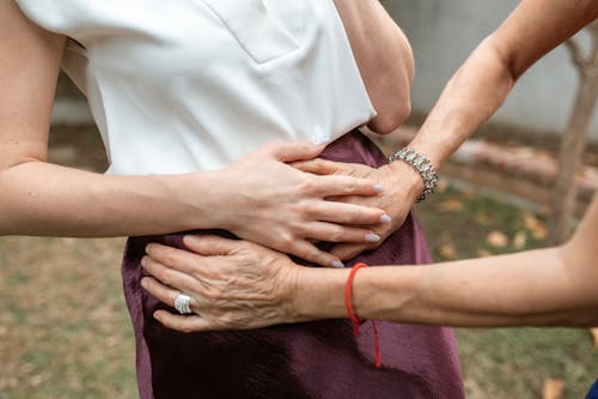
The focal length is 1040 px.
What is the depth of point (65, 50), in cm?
99.7
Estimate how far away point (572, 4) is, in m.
1.04
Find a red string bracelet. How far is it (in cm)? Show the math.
Location: (355, 318)
Opposite edges: (351, 270), (378, 368)
Size in the image = √((378 - 351)² + (368 - 270)²) = 102 px
Actual size ≈ 9.1 cm
Depth = focal length × actual size / size in the image = 1040 × 9.1 / 102 = 92.8 cm
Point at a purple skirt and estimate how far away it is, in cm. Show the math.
Location: (299, 342)
Opposite edges: (136, 349), (450, 330)
Size in the image = √((450 - 136)² + (349 - 330)²) = 315 px
Actual size ≈ 30.6 cm
Depth = focal length × actual size / size in the image = 1040 × 30.6 / 315 = 101.0 cm
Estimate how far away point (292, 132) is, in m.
1.01
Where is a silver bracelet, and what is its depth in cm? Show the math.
Location: (419, 168)
Opposite edges: (403, 149), (433, 192)
Size in the image = √((433 - 403)² + (192 - 149)²) = 52 px
Actual size ≈ 5.5 cm
Depth = focal length × actual size / size in the image = 1040 × 5.5 / 52 = 110.0 cm
